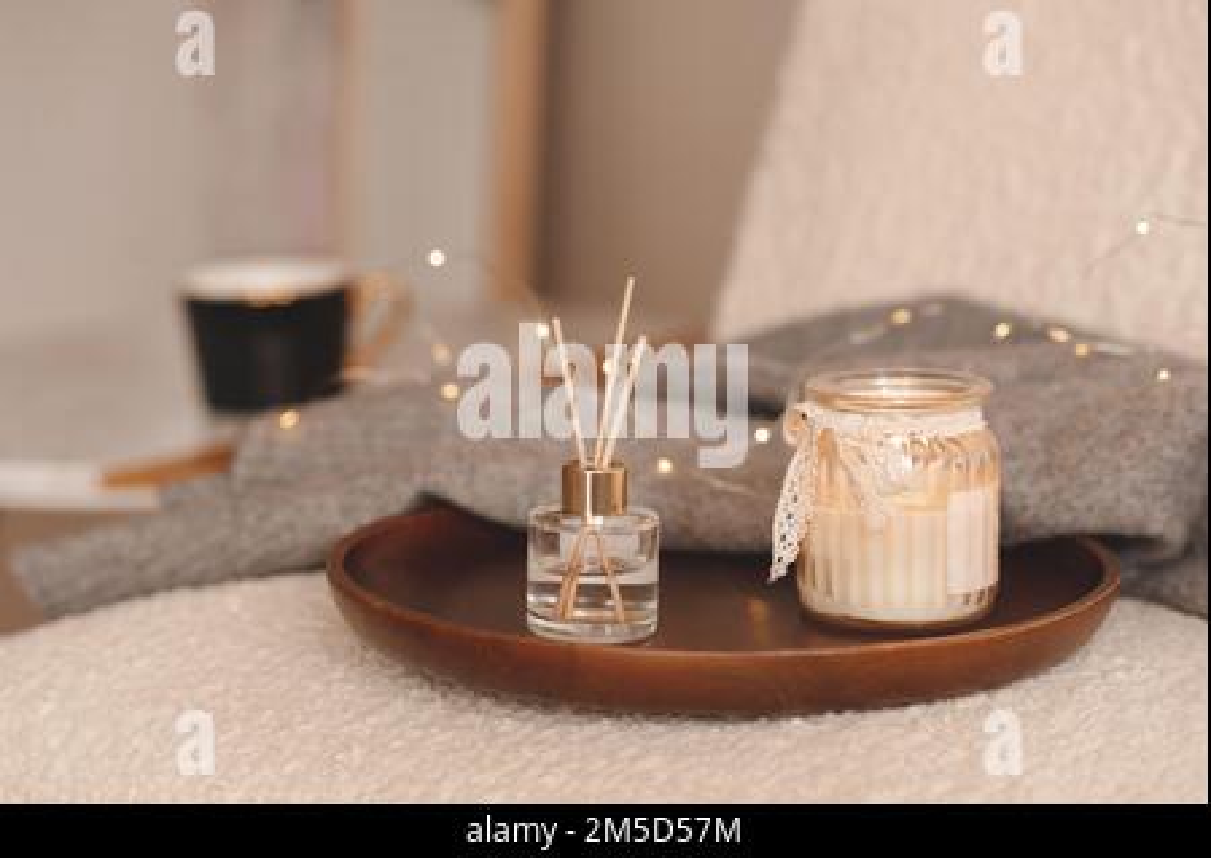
Teleop here, how wide is the glass diffuser bottle seen at (593, 560) so I can set the jaws, in metres?
=> 0.050
gripper aperture needed for the glass candle jar seen at (892, 498), in metres?
=> 0.085
The length of the round wooden tray seen at (701, 628) is what, in metres?
=> 0.285
Please estimate the real-world length of the black mug seen at (286, 329), taking its longest visible dimension. I need it in metres.
=> 0.132
camera to the glass candle jar seen at (892, 498) distance pls
I need it in metres.
=> 1.092
Kindly provide the distance between the round wooden tray seen at (701, 628) and the reed diffuser stick seen at (612, 369). I need it in metres.
=> 0.108
Q: distance between the black mug seen at (286, 329) and the glass candle jar seen at (892, 498), in metres?
=> 0.747
Is the glass diffuser bottle seen at (593, 560) or the black mug seen at (286, 329) the nearer one?
=> glass diffuser bottle
